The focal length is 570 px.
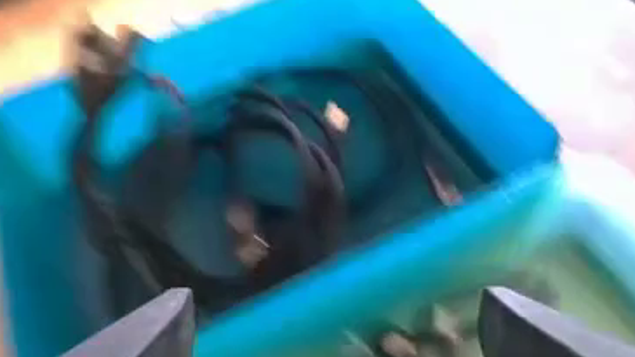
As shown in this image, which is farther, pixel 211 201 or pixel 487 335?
pixel 211 201

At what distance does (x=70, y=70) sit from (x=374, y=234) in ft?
0.64

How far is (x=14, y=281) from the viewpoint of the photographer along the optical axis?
0.803ft

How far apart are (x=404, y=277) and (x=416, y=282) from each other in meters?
0.01

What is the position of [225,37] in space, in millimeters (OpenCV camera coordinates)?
(-57, -86, 350)

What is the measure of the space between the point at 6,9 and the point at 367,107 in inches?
13.20

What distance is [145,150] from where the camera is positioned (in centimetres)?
32.2

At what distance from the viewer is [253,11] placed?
0.35 m

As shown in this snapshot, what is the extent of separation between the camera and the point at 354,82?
0.39m

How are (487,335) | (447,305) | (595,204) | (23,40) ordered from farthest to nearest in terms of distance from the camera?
(23,40), (447,305), (595,204), (487,335)

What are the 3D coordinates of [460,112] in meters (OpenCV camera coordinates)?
(0.082, -0.038, 0.334)

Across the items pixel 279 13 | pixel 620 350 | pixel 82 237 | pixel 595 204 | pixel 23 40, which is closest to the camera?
pixel 620 350

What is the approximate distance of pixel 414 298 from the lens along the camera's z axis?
0.28m

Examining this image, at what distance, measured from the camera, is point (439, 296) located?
28.3cm

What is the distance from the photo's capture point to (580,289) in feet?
0.93

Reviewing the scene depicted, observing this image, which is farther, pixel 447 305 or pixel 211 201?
pixel 211 201

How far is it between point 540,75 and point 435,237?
5.059 feet

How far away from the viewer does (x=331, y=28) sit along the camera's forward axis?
0.38 meters

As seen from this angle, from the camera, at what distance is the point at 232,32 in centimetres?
35.0

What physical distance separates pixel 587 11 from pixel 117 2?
169.1 cm

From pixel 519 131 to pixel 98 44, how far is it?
0.23 meters

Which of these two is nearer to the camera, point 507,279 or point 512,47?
point 507,279

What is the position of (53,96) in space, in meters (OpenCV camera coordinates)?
(-0.153, -0.047, 0.321)
